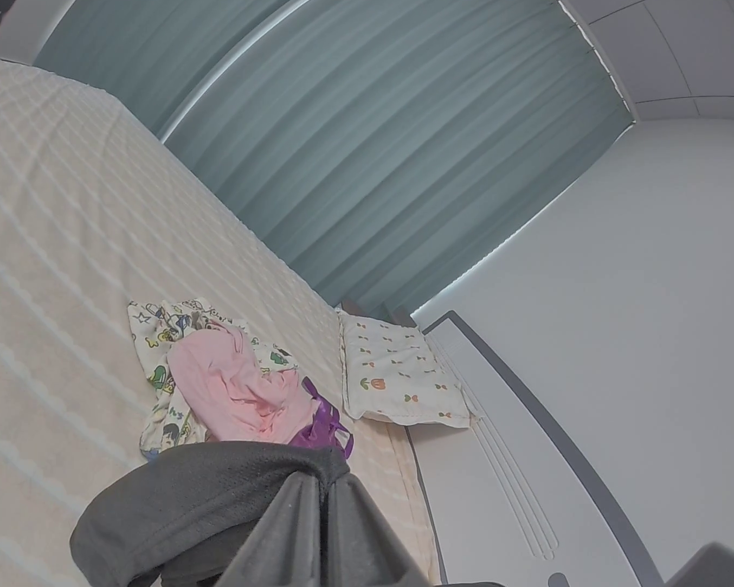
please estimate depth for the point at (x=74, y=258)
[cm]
30.6
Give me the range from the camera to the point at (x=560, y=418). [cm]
66.9
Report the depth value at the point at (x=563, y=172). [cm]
158.8
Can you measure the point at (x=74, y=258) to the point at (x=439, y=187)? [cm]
161.8
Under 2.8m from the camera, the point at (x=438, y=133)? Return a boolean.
true
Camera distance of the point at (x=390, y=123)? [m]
1.424
